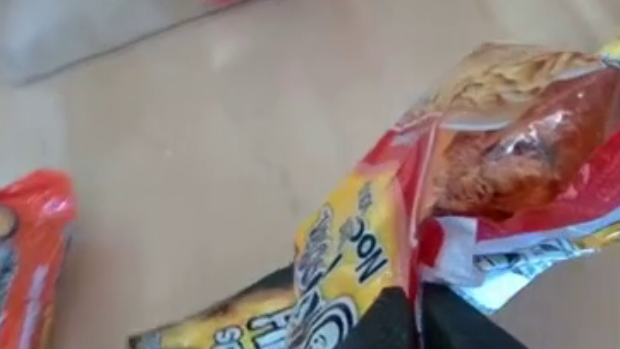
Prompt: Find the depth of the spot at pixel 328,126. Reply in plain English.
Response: That's 26 cm.

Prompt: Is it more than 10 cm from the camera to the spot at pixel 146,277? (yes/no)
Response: Yes.

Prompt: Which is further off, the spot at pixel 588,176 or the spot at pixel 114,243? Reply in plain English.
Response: The farther one is the spot at pixel 114,243.

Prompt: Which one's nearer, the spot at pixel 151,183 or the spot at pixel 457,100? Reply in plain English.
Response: The spot at pixel 457,100 is the nearer one.

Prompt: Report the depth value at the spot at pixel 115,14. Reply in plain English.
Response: Estimated at 34 cm.

